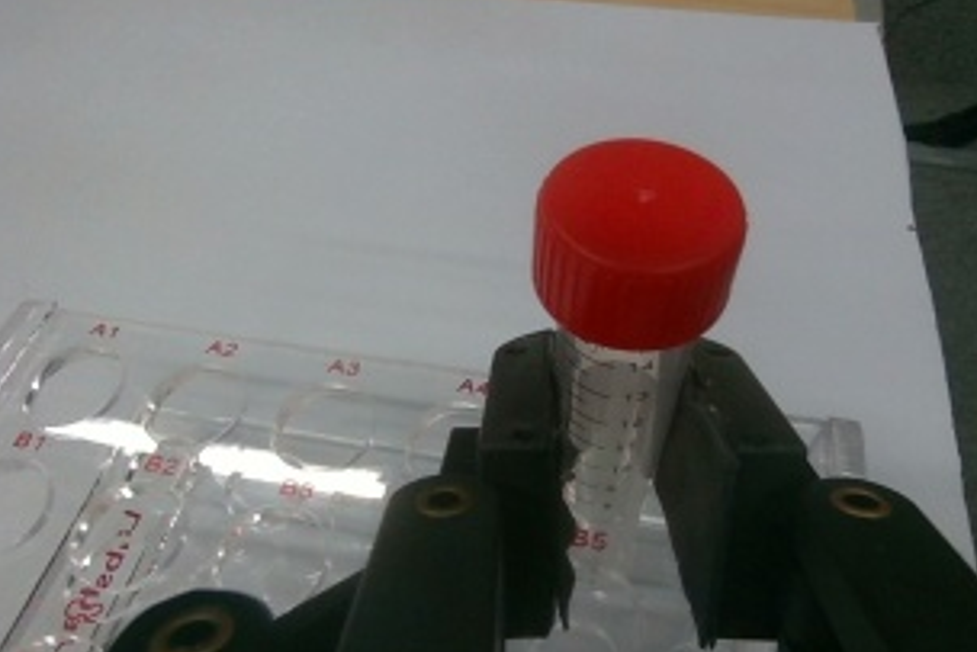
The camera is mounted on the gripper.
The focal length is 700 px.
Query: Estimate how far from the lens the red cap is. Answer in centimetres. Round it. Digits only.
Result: 6
